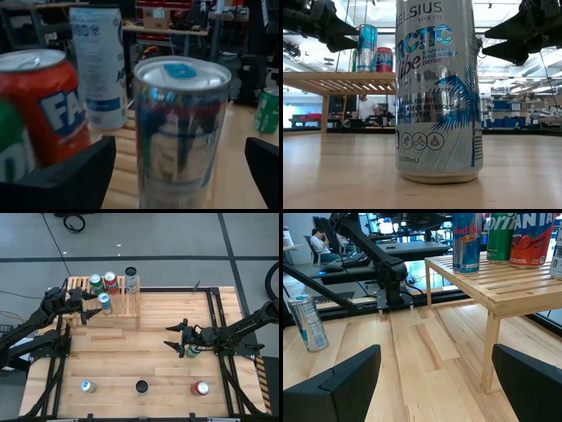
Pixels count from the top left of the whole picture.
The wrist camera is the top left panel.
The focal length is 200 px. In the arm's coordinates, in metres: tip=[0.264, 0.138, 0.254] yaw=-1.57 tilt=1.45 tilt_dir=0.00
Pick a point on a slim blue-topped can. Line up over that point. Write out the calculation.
Slim blue-topped can: pixel (180, 133)
Spot straight below the gripper: (186, 148)
Error right in the picture ≈ -0.004 m
Error up in the picture ≈ -0.006 m (as if seen from straight overhead; perspective puts the point's pixel above the landing spot)
Picture right, in the arm's axes = (cos(yaw), sin(yaw)) = (cos(-1.57), sin(-1.57)) = (0.001, -1.000)
Picture up, in the arm's axes = (-sin(yaw), cos(yaw)) = (1.000, 0.001)
Move = error right * picture right + error up * picture up = -0.004 * (0.001, -1.000) + (-0.006) * (1.000, 0.001) = (-0.006, 0.004) m
Target = tip + move = (0.264, 0.138) + (-0.006, 0.004) = (0.258, 0.142) m
Length of the move = sqrt((-0.006)^2 + 0.004^2) = 0.007 m
Already lined up (within 0.02 m)? 0.007 < 0.02, so yes
